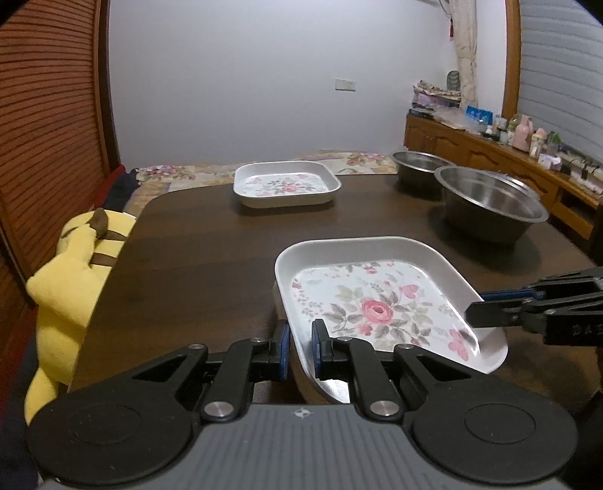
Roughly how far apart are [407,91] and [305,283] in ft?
8.29

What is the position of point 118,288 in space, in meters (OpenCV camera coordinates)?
(-0.188, 0.026, 0.238)

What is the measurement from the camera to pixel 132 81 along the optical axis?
150.1cm

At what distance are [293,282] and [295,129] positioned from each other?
2161 mm

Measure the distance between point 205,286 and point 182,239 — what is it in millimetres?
97

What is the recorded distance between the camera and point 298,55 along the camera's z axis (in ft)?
5.63

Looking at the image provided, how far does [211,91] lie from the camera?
174.3cm

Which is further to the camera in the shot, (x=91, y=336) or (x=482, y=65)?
(x=482, y=65)

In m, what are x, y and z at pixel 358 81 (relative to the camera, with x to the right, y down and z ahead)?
(0.437, -1.485, 1.921)

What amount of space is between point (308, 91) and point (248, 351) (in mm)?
2280

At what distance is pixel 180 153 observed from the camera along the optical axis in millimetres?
1961

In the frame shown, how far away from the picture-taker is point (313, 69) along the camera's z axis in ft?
5.93

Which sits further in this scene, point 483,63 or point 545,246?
point 483,63

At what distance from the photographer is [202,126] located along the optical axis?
6.181 ft

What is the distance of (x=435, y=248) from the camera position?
0.30 metres

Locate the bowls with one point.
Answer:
[494, 204]

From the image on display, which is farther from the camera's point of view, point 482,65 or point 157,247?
point 482,65

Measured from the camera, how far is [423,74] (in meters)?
1.92
